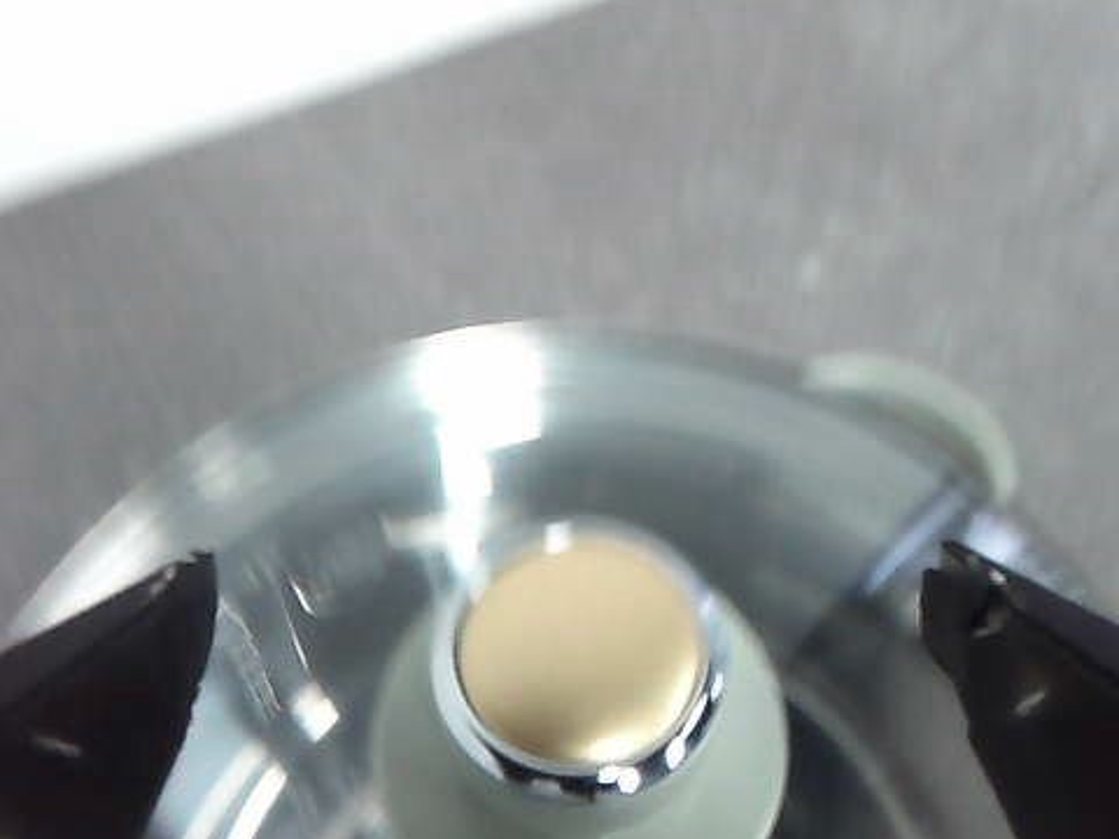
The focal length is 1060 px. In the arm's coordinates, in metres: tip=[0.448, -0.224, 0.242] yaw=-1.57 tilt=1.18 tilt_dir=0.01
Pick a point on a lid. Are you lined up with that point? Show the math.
Lid: at (385, 492)
Where the gripper would land if lowered vertically: (583, 747)
Error right in the image ≈ -0.050 m
Error up in the image ≈ 0.097 m
Image right, in the arm's axes = (cos(yaw), sin(yaw)) = (cos(-1.57), sin(-1.57)) = (0.001, -1.000)
Image up, in the arm's axes = (-sin(yaw), cos(yaw)) = (1.000, 0.001)
Move = error right · image right + error up · image up = -0.050 · (0.001, -1.000) + 0.097 · (1.000, 0.001) = (0.097, 0.050) m
Goal = tip + move = (0.448, -0.224) + (0.097, 0.050) = (0.545, -0.174) m
Length of the move = √(0.097² + 0.050²) = 0.109 m
Lined up (within 0.02 m)? 0.109 ≥ 0.02, so no
